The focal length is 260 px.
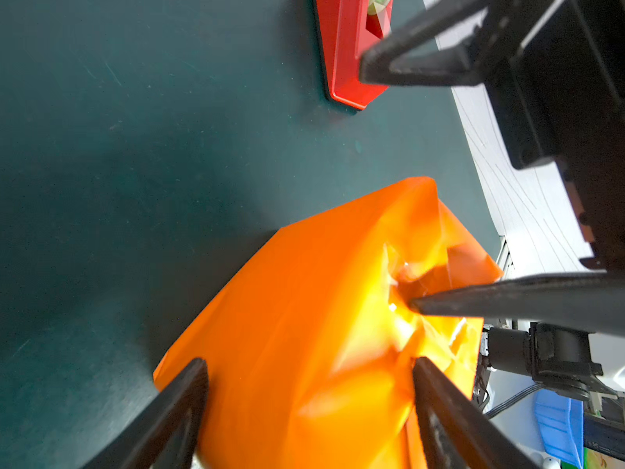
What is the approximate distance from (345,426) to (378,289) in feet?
0.139

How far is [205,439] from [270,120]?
0.209 metres

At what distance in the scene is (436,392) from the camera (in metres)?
0.079

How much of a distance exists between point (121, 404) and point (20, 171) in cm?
12.0

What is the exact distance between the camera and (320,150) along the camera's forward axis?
264 millimetres

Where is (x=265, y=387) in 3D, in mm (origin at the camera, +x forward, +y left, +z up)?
(86, 16, -46)

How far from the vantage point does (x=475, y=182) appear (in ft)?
1.854

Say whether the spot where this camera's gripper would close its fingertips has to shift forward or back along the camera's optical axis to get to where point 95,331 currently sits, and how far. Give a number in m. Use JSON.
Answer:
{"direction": "forward", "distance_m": 0.039}

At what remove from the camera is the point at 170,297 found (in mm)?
160

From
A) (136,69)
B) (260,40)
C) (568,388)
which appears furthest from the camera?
(568,388)

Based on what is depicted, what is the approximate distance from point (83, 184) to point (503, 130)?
22.8cm

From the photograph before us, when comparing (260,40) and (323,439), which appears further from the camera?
(260,40)

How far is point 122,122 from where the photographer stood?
153 mm

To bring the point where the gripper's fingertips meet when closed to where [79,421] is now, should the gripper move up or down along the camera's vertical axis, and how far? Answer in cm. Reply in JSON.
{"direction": "down", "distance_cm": 3.7}

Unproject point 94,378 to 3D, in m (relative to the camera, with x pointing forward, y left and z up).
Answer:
(0.133, 0.111, -0.068)

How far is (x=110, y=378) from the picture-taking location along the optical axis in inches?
5.40

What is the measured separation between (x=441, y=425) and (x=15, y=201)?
195mm

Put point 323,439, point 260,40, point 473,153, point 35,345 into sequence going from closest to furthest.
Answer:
1. point 323,439
2. point 35,345
3. point 260,40
4. point 473,153

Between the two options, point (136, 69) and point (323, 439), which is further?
point (136, 69)

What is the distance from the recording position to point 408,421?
93 mm

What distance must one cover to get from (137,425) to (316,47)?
1.049ft

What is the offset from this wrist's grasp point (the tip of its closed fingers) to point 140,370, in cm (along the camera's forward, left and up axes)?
(5.0, 9.5, -2.2)

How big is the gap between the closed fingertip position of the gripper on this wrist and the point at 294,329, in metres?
0.017

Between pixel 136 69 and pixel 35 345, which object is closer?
pixel 35 345

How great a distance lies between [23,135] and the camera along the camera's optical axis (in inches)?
4.92

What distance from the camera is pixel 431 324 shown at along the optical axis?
4.34 inches

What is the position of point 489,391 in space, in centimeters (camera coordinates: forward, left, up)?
(47.2, -31.2, -26.0)
